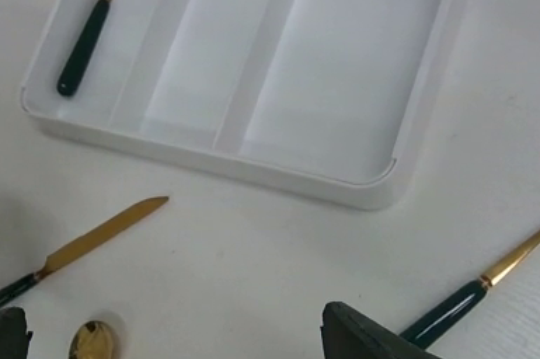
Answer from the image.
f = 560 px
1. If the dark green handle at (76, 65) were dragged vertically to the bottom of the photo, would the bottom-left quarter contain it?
yes
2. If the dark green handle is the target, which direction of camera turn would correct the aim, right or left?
left
